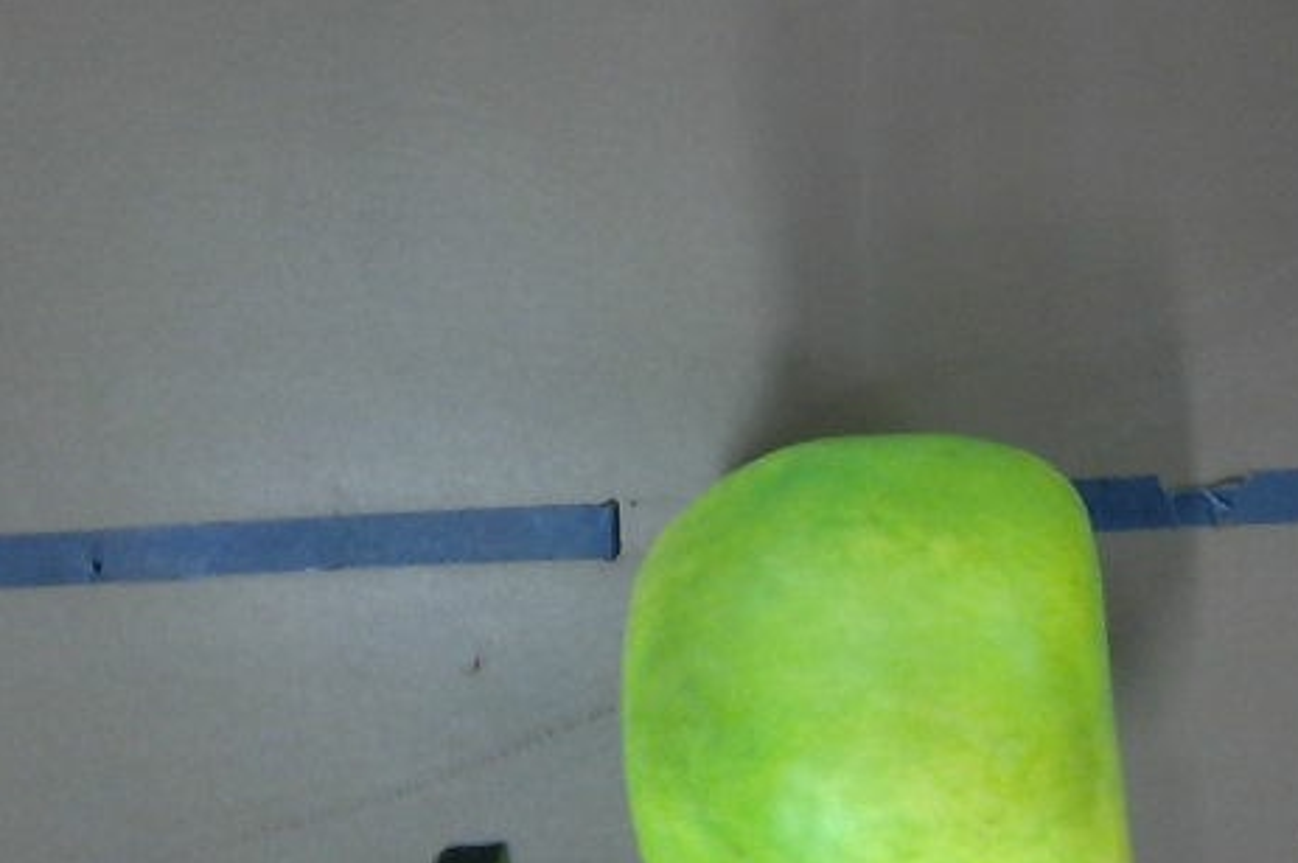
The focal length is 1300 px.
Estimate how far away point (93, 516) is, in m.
0.23
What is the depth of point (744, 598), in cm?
17.3
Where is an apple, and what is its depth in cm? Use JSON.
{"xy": [876, 774], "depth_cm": 16.3}
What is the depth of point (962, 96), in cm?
21.8
